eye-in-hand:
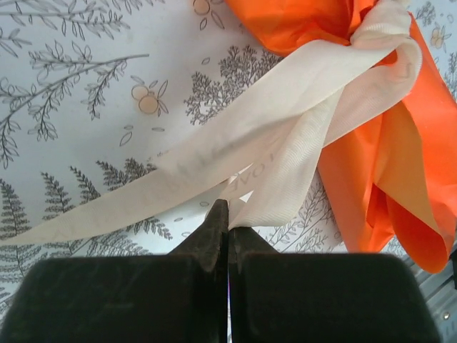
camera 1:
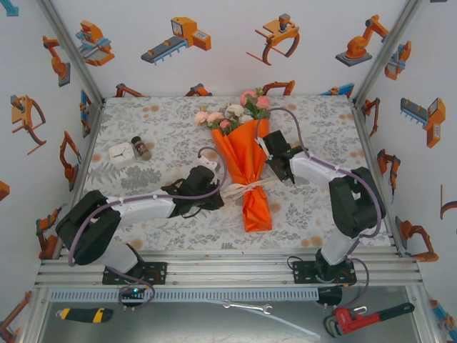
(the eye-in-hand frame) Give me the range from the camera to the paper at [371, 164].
approx. 15.9 centimetres
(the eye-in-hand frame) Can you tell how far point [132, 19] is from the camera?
approx. 14.0 centimetres
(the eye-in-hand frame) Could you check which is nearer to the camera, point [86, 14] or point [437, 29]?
point [86, 14]
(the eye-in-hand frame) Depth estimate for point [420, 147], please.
approx. 14.0 centimetres
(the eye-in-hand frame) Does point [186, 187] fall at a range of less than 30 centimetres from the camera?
yes
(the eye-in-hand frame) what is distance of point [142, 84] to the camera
approx. 14.8 centimetres
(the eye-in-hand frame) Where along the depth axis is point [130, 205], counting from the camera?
approx. 15.5 centimetres
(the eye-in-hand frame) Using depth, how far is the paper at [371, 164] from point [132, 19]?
approx. 15.1 centimetres
